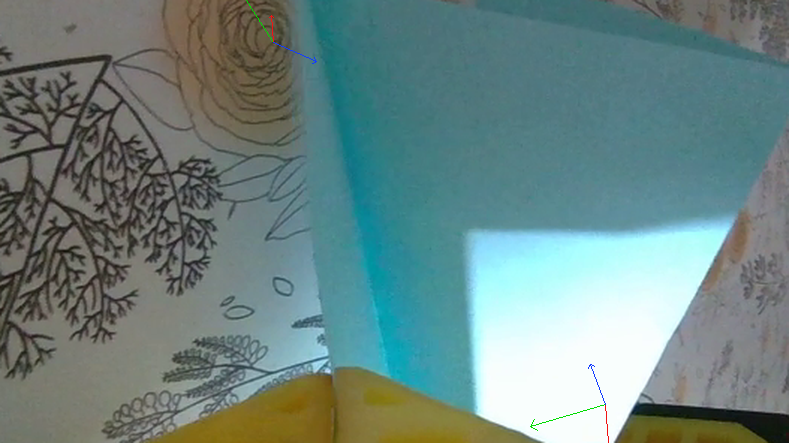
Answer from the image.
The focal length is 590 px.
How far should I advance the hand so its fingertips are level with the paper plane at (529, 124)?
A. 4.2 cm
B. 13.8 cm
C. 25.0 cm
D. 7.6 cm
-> A
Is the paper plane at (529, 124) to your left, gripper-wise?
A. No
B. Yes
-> A
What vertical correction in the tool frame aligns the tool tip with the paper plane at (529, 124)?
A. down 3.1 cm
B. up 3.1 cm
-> B
